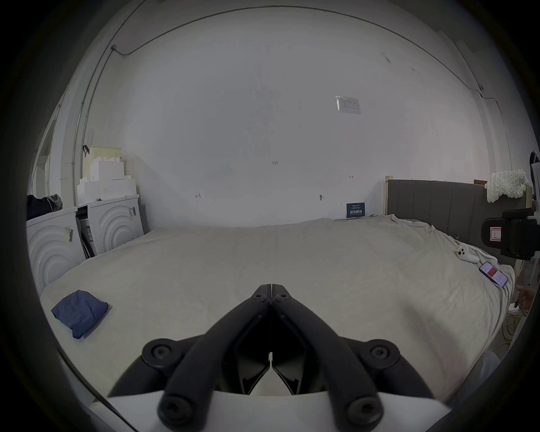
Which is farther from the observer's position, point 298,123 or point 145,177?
point 145,177

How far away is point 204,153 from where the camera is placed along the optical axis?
1.140 metres

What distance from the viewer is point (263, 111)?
1067mm

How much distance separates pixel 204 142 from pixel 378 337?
1445 mm

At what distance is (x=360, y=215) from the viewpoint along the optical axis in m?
1.210

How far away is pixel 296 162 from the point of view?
1.148 metres

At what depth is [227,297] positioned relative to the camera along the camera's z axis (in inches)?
15.34

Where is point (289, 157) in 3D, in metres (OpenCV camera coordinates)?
(0.142, -0.445, 1.141)

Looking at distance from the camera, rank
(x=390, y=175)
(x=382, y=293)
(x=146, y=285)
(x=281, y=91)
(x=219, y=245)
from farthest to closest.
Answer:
(x=390, y=175) → (x=281, y=91) → (x=219, y=245) → (x=146, y=285) → (x=382, y=293)

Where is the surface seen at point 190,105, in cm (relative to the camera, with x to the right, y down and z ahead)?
(-69.2, -95.5, 104.2)

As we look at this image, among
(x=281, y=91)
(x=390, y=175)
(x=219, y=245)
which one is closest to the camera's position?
(x=219, y=245)

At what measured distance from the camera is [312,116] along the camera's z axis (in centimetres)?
106.9

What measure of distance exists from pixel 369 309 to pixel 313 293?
16.0 cm

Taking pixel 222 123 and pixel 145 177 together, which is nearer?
pixel 222 123

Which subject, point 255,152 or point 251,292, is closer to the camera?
point 251,292

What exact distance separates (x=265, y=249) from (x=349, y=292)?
41.8cm

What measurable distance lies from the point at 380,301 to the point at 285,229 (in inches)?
28.72

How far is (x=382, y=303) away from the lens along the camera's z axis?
0.300m

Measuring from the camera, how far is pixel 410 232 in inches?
25.44

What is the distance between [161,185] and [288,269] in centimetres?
131.3

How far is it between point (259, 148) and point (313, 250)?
850 mm

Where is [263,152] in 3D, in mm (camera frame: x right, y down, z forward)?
(-57, -483, 1137)

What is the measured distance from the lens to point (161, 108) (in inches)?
40.74
